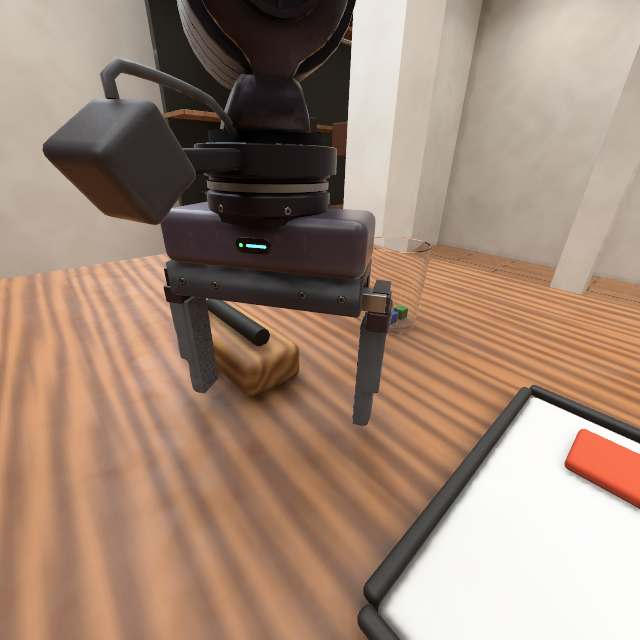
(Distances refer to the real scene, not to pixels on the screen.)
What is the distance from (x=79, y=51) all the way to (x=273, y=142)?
2.951 m

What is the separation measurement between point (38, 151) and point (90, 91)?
1.753 ft

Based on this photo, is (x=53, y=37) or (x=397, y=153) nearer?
(x=397, y=153)

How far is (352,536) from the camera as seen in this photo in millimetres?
163

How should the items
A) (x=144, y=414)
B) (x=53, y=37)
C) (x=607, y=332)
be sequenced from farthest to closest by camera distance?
(x=53, y=37) > (x=607, y=332) > (x=144, y=414)

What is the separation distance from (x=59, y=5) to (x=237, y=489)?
3060 millimetres

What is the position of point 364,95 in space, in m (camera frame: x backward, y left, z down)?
(-1.447, -0.205, -1.033)

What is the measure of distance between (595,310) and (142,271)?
2.252 feet

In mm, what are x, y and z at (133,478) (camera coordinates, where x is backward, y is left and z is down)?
(-190, 113, 96)

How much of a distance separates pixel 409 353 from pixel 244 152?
250 mm

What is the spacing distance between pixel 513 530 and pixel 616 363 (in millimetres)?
260

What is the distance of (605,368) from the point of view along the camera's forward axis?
304mm

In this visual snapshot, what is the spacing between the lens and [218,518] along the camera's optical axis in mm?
170

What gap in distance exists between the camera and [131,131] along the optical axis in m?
0.077

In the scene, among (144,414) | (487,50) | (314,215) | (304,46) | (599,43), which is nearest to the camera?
(304,46)

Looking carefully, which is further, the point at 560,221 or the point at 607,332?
the point at 560,221

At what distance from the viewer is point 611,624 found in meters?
0.125

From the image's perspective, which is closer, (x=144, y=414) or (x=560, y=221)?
(x=144, y=414)

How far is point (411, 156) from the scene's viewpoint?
1543 millimetres

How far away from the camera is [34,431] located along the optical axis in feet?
0.724

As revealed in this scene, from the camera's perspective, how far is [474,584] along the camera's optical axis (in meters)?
0.135

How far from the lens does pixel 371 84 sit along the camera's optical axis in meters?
1.407

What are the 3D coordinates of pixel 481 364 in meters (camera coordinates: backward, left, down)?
(-0.306, -0.157, 0.043)
